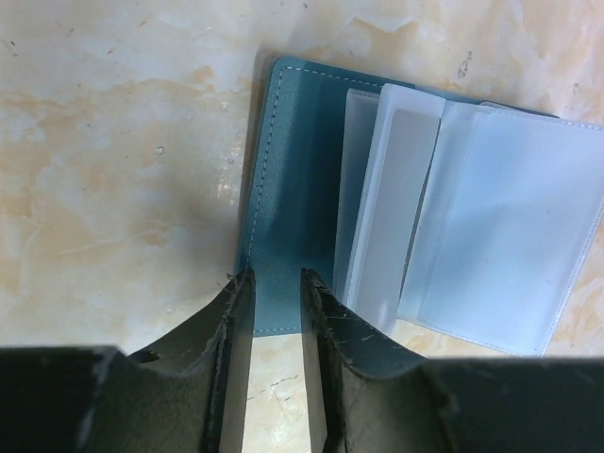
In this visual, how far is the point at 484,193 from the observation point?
0.539ft

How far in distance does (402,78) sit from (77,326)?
5.72 inches

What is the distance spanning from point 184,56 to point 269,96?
29mm

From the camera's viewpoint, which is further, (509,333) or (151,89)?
(509,333)

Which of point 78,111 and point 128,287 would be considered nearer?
point 78,111

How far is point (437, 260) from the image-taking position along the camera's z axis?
17.6cm

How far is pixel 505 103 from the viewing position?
0.619 ft

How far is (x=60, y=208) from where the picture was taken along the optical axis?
11.4 cm

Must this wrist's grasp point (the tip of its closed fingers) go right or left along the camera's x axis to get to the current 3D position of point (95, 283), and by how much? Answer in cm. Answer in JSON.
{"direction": "left", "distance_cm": 5.6}

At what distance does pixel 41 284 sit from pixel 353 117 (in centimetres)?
11.2

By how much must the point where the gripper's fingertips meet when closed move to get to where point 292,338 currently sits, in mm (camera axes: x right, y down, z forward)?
(6, 29, 27)

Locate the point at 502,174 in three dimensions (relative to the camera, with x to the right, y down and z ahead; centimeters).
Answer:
(7.7, -2.0, 16.1)

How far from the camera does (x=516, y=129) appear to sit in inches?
6.21

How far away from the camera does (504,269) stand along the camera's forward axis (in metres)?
0.169

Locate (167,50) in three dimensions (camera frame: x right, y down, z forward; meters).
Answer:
(-0.039, -0.051, 0.114)

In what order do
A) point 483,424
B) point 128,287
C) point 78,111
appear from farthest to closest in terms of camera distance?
point 128,287 > point 78,111 > point 483,424

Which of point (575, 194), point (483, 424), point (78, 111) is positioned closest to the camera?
point (483, 424)

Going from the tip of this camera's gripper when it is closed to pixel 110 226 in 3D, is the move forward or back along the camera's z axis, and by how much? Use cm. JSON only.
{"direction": "back", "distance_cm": 2.6}

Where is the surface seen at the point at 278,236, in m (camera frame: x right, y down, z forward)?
(-0.009, 0.004, 0.150)

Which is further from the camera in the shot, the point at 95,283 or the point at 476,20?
the point at 476,20

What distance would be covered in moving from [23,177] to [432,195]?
14.5 cm

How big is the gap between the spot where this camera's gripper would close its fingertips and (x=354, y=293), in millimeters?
29

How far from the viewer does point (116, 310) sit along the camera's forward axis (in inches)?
5.23

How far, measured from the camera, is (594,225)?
159 millimetres

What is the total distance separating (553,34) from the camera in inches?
7.42

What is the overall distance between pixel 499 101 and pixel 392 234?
8.4cm

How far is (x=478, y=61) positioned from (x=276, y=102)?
94 mm
